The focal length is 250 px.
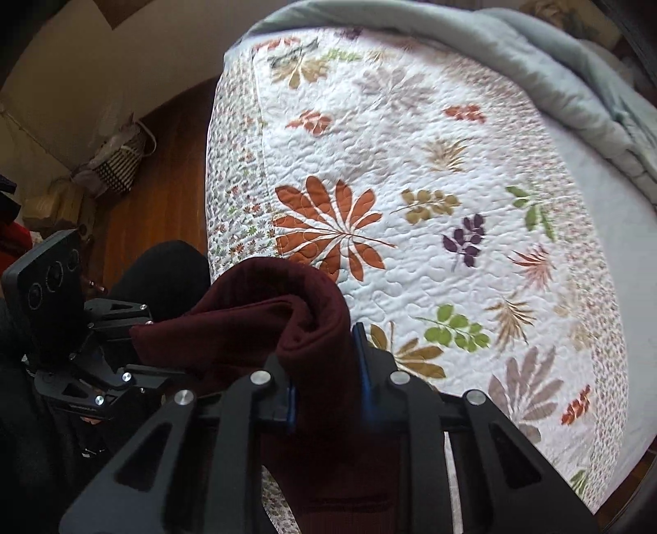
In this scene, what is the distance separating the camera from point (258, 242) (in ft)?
1.13

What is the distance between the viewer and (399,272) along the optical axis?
1.060ft

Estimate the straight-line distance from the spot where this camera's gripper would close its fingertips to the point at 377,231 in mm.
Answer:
233

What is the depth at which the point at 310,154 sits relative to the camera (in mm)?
364

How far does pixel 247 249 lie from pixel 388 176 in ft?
0.77

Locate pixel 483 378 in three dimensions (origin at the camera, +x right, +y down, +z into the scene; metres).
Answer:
(0.212, 0.150, 0.277)

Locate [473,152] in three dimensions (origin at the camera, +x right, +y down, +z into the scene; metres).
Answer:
(0.254, -0.207, 0.359)

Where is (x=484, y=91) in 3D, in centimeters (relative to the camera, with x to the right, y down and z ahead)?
(35.1, -40.3, 38.2)

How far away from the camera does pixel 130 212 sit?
0.98 metres

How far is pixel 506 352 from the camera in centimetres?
28.4

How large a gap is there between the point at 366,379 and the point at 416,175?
348mm

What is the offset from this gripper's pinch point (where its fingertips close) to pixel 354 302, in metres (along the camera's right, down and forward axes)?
(0.031, 0.005, 0.188)

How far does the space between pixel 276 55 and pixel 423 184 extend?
476 mm

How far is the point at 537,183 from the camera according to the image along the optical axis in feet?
1.13

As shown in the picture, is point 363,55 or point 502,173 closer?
point 502,173

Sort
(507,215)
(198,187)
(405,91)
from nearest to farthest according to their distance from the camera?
(507,215) < (405,91) < (198,187)

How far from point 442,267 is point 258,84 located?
1.655 feet

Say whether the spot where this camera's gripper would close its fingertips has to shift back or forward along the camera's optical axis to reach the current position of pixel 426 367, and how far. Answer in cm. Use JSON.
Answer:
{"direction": "forward", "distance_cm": 16.1}

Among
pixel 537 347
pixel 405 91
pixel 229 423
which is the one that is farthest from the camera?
pixel 405 91

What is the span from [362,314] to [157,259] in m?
0.33

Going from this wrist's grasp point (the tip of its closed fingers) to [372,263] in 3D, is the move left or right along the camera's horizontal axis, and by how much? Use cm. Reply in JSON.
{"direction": "right", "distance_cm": 5.4}

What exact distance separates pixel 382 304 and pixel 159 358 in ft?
0.85

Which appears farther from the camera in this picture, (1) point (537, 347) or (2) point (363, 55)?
(2) point (363, 55)

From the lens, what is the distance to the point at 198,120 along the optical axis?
106.7 cm

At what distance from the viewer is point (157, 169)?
1.03 meters

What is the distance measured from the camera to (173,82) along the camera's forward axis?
885 millimetres
